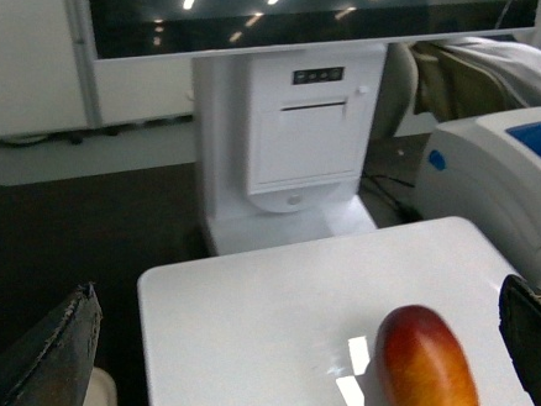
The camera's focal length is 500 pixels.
camera to the white terminal stand near 278,138 distance pls
Answer in a sentence.
=> Along the camera's viewing axis, the white terminal stand near 278,138 is 467 mm out.
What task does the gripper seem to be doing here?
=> It seems to be placing a piece of fruit on a weighing scale or picking it up from there.
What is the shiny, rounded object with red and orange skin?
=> A mango, possibly a replica
What's the camera's distance to pixel 423,185? Answer in a sentence.
=> Measured from the camera, pixel 423,185 is 644 mm away.
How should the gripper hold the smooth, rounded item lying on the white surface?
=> Gently, around its sides
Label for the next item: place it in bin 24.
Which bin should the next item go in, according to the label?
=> Bin 24
